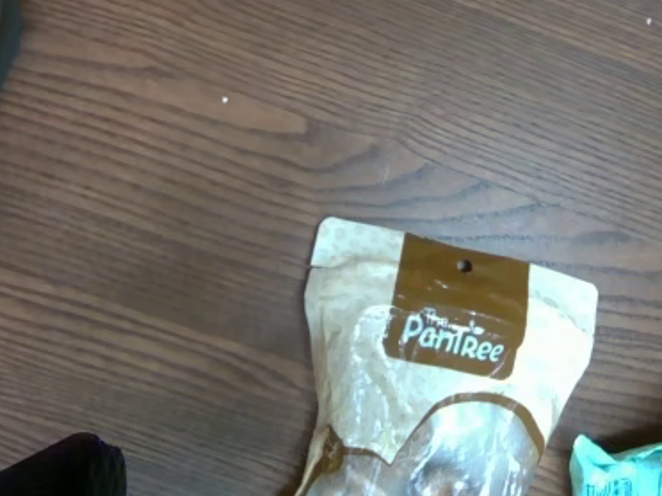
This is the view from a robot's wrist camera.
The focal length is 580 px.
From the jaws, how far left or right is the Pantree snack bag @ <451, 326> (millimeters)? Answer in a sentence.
The left/right displacement of the Pantree snack bag @ <451, 326> relative to the tool tip is 29 millimeters to the right.

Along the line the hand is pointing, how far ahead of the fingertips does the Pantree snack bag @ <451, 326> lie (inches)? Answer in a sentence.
Moving straight along its axis, the tool tip reaches the level of the Pantree snack bag @ <451, 326> after 6.7 inches.

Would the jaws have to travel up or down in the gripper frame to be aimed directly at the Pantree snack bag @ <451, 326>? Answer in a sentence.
For pointing at the Pantree snack bag @ <451, 326>, the required vertical shift in the tool frame is down.

